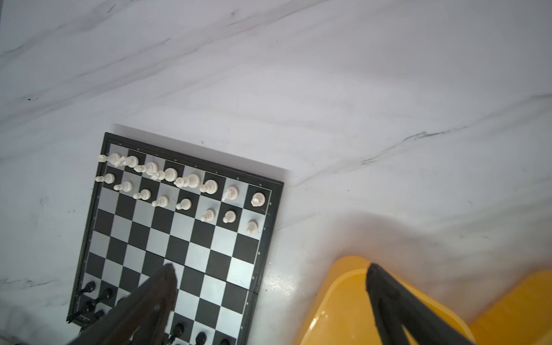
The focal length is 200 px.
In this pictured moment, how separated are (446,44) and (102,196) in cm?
57.1

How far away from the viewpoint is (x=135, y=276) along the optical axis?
1.045 ft

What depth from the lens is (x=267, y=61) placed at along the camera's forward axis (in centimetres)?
30.2

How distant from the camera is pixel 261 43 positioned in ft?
0.994

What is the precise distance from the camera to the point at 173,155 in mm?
305

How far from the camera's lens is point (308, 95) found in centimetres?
29.6

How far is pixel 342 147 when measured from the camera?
291 mm

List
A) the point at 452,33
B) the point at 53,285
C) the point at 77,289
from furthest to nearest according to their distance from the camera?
the point at 53,285
the point at 77,289
the point at 452,33

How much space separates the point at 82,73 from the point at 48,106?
3.85 inches

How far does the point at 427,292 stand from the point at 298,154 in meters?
0.254

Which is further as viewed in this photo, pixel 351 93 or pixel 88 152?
pixel 88 152

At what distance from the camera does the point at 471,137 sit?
269 millimetres

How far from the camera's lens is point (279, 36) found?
299 mm

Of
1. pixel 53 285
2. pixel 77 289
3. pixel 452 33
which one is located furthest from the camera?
pixel 53 285

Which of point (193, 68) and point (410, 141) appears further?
point (193, 68)

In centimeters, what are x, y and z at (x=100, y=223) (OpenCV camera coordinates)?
(-29.9, 8.1, 32.6)

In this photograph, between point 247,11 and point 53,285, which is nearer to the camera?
point 247,11

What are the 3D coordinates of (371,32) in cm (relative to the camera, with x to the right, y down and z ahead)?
(14.0, -19.2, 28.1)

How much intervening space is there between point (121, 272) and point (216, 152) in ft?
0.807

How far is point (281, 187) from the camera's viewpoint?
283 millimetres

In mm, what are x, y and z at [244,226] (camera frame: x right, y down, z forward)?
(-47, 74, 293)

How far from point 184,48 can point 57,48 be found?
10.70 inches

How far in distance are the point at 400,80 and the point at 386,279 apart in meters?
0.287
